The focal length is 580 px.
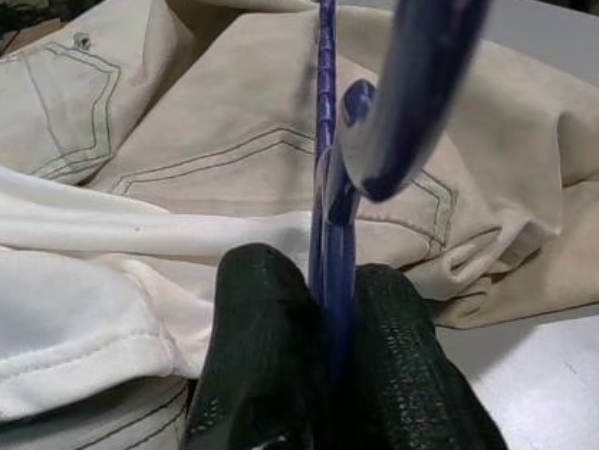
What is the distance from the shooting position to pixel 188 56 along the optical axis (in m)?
0.303

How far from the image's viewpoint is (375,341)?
7.2cm

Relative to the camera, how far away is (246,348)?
6.9cm

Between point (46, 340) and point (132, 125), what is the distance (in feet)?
0.474

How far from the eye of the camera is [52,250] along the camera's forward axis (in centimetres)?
17.9

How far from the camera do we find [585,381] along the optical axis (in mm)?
231

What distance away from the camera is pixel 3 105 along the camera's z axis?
11.48 inches

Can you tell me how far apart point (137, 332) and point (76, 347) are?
0.015 metres

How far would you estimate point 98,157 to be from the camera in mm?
254

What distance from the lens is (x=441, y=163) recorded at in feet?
0.756

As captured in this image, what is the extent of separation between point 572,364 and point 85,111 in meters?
0.235

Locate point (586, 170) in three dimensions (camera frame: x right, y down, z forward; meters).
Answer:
(0.140, -0.026, 0.294)

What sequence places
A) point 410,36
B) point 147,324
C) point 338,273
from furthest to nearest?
point 147,324
point 338,273
point 410,36

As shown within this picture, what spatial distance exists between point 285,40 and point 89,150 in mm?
100

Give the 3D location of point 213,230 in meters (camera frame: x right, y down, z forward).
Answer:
(-0.027, 0.002, 0.186)

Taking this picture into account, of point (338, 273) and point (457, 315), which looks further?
point (457, 315)

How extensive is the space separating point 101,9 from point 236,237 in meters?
0.247

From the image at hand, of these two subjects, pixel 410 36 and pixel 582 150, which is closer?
pixel 410 36

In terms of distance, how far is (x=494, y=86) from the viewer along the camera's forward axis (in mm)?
260

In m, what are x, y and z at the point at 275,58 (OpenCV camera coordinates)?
(-0.011, -0.074, 0.263)

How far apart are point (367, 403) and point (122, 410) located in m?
0.121

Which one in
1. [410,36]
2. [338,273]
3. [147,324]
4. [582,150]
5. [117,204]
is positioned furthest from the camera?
[582,150]
